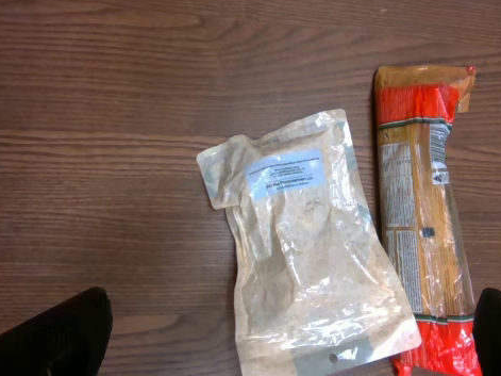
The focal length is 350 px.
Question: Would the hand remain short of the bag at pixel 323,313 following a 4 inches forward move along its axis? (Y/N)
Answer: Y

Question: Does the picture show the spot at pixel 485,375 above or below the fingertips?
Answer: In the picture, the spot at pixel 485,375 is below the fingertips.

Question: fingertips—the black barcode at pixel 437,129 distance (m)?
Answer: I estimate 0.267 meters.

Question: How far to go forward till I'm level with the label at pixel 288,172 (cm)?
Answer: 21.0 centimeters in the pointing direction.

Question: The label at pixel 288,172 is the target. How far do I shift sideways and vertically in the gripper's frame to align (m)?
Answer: It's 0.002 meters to the right and 0.052 meters down in the gripper's frame.

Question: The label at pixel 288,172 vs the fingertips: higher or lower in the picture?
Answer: The label at pixel 288,172 is higher in the picture.

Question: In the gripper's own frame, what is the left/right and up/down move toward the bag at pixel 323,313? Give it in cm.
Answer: In gripper coordinates, pointing the fingers straight at the bag at pixel 323,313 calls for a shift of 3.2 centimeters to the right and 15.8 centimeters down.

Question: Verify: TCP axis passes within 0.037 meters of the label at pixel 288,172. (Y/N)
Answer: N

